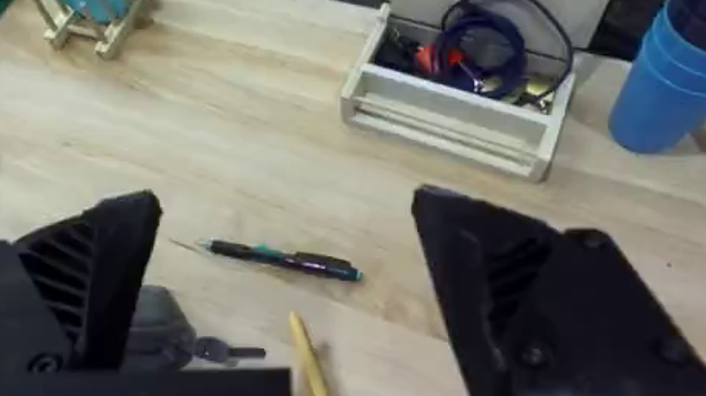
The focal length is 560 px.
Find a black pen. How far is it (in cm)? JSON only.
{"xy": [284, 258], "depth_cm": 47.1}
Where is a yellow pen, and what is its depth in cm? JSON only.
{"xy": [315, 386], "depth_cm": 42.0}
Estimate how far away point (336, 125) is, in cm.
54.1
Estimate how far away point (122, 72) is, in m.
0.61
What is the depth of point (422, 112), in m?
0.53
